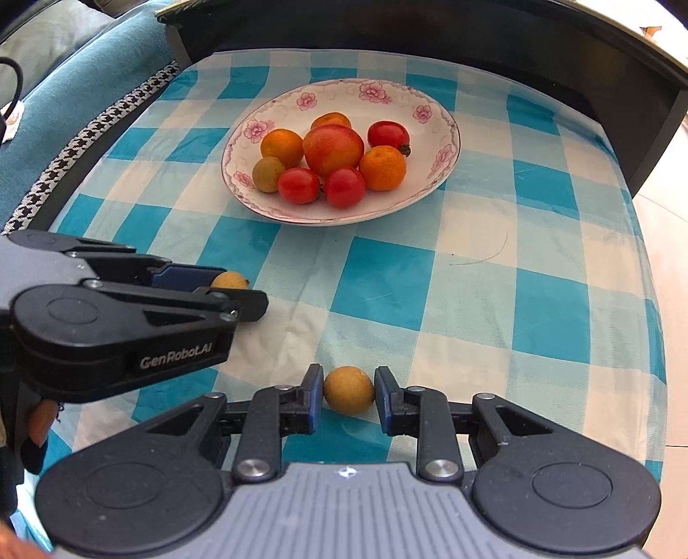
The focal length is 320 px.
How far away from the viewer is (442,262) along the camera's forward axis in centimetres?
20.0

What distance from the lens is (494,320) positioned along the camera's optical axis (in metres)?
0.178

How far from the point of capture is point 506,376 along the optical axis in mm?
163

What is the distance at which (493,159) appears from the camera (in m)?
0.233

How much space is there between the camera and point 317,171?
0.210m

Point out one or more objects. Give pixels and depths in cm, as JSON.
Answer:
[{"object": "rounder tan fruit", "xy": [348, 390], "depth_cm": 13.3}]

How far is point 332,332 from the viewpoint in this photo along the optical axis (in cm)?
18.9

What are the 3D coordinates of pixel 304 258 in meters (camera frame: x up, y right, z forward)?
(0.028, -0.029, 0.214)

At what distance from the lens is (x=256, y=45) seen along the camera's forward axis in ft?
0.951

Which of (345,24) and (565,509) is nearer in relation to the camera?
(565,509)

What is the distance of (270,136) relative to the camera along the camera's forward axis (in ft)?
0.713

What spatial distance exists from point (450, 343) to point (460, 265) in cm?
5.3

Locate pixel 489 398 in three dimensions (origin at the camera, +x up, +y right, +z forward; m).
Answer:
(-0.031, 0.043, 0.088)

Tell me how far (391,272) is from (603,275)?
0.158m

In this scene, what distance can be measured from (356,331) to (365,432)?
5.9 centimetres

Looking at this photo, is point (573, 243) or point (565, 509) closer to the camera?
point (565, 509)

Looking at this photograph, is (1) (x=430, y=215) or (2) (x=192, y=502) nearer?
(2) (x=192, y=502)

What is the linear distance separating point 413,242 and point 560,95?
264 millimetres
